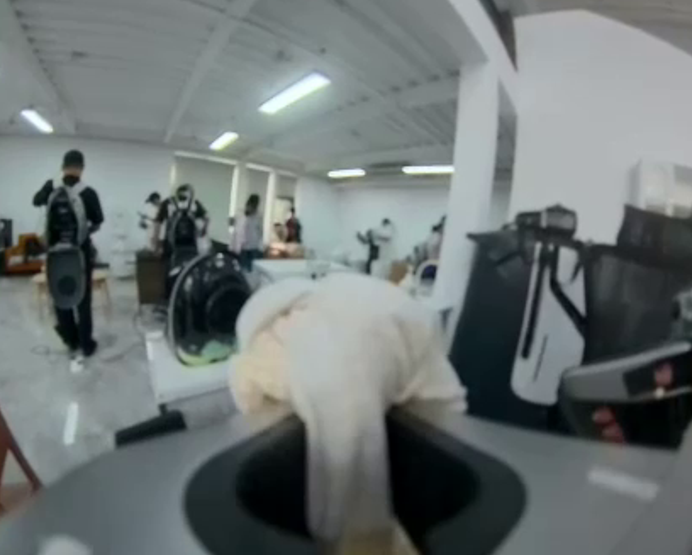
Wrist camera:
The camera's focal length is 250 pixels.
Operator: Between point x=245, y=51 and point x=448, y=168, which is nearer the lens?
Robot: point x=245, y=51
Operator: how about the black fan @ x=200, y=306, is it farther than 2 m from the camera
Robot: No
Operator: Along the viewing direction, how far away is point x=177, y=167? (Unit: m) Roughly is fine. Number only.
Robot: 4.3
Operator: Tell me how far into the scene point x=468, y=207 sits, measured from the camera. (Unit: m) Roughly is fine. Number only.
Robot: 1.6
